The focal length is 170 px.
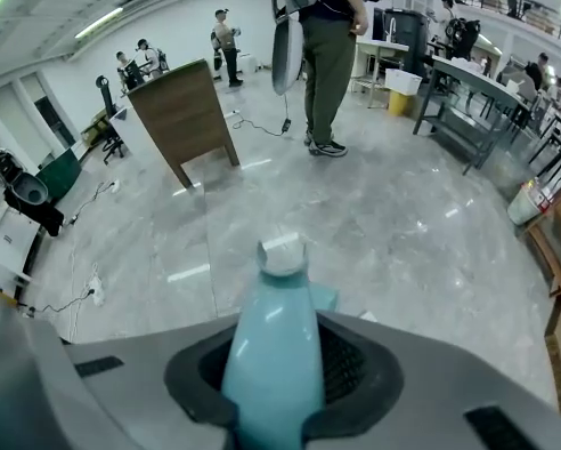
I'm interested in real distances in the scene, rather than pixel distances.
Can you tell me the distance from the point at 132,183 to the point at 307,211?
5.730ft

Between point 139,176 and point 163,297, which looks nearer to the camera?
point 163,297

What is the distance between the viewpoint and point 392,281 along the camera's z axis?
68.4cm

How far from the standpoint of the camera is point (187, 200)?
3.745ft

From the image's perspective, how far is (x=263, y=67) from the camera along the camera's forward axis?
3.98m

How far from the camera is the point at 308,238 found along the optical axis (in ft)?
2.84

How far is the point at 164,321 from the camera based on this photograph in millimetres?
698

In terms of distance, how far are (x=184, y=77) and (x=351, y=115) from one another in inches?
65.09

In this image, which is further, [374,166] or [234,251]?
[374,166]

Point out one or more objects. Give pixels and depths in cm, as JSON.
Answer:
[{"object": "wooden lectern", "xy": [193, 118], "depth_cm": 88.4}]

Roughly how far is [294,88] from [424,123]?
6.706 ft

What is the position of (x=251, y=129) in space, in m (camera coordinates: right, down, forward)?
(-0.305, -0.975, 1.628)

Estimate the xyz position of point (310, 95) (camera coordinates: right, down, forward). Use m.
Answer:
(0.201, -0.897, 1.016)

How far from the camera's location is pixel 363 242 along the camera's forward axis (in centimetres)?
81.3

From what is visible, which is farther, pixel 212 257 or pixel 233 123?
pixel 233 123

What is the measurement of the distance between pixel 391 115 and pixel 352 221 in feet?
5.58

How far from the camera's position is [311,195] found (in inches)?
40.28

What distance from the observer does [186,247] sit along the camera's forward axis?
923mm
